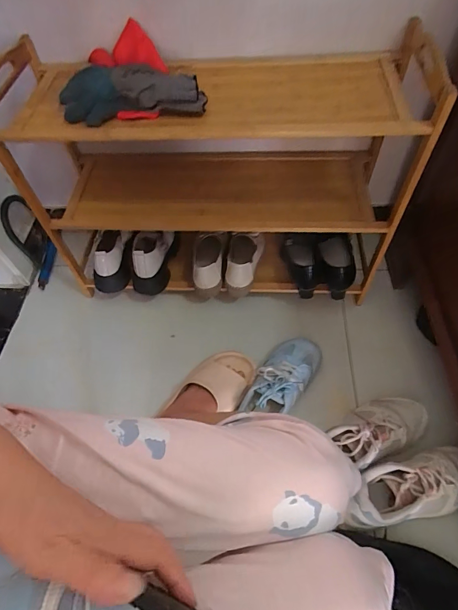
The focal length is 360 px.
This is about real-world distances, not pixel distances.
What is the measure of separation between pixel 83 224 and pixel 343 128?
0.50 metres

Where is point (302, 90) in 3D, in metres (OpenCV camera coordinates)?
(0.111, -0.323, 0.556)

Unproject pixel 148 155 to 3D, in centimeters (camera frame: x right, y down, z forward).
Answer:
(-18.2, -33.7, 82.1)

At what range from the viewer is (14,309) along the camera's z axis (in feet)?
3.02

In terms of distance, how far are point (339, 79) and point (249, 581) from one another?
64.8cm

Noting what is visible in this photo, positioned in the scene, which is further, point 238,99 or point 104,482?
point 238,99

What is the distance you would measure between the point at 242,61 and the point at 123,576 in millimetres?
705

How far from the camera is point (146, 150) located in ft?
2.67

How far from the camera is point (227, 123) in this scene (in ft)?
1.78

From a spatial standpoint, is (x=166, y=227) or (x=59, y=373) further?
(x=59, y=373)

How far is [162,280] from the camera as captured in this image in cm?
84.6

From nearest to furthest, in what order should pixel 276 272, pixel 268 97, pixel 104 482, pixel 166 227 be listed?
1. pixel 104 482
2. pixel 268 97
3. pixel 166 227
4. pixel 276 272

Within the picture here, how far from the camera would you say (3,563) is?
0.762ft

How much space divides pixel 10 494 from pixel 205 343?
2.318 ft

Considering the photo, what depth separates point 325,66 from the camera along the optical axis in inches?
23.22

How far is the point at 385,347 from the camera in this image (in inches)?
31.71

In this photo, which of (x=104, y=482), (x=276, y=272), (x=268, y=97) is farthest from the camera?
(x=276, y=272)

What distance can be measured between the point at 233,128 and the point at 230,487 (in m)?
0.46

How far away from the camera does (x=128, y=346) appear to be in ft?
2.99

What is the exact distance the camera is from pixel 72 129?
0.54 meters

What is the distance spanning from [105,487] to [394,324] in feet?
2.36

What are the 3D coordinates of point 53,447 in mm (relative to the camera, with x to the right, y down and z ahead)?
(-151, 122, 306)

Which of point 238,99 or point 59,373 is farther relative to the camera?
point 59,373
